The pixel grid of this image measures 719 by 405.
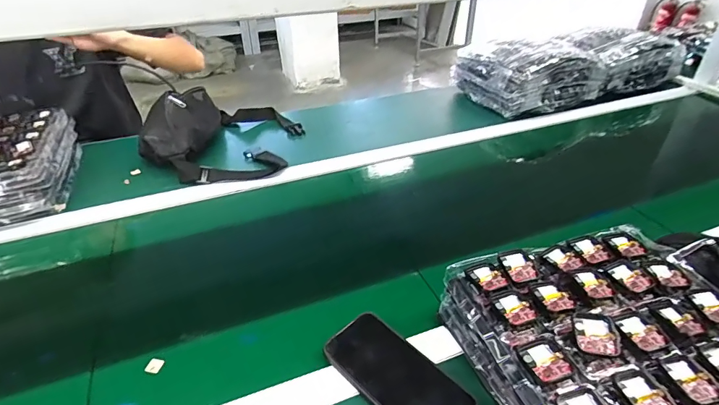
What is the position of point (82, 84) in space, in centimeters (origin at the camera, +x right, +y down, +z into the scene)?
(-72.3, -30.8, 107.4)

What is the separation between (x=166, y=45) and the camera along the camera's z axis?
1.00 metres

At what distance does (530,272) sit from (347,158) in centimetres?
45.8

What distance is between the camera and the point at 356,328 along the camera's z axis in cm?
47.7

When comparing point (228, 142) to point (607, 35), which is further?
point (607, 35)

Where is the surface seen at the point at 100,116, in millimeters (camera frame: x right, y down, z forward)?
(-700, -232, 1115)

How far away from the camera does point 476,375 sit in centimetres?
43.2

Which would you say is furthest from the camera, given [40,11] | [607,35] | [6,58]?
[607,35]

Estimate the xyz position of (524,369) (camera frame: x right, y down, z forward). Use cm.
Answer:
(14.5, 14.7, 36.2)

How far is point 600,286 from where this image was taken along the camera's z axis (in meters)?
0.44

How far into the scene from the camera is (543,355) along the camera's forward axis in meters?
0.37

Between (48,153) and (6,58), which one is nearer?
(48,153)

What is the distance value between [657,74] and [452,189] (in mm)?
631

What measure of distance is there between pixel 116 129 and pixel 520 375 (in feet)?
3.87

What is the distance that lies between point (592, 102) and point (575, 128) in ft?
0.32

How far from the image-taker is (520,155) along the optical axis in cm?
102.5

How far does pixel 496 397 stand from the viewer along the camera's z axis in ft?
1.32

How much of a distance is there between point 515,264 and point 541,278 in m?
0.03

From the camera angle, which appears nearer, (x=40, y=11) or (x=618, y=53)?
(x=40, y=11)

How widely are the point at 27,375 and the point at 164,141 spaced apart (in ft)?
2.75

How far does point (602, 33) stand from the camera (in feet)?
3.77

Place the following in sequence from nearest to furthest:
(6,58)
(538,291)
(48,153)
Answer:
(538,291) < (48,153) < (6,58)

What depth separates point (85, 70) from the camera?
1060 millimetres
